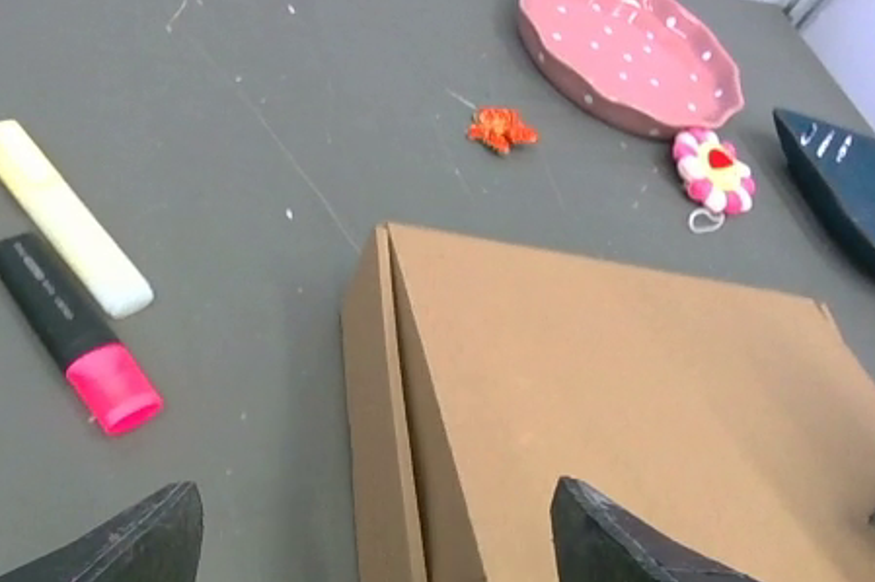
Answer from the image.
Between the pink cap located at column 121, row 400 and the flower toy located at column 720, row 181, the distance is 44.2 cm.
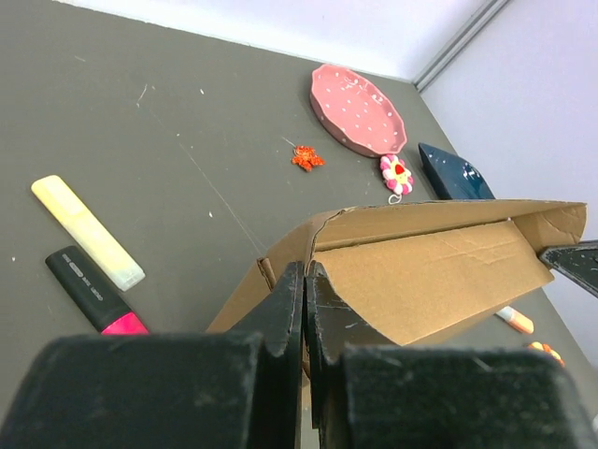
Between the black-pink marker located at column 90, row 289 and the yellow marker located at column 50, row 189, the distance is 9.2 cm.
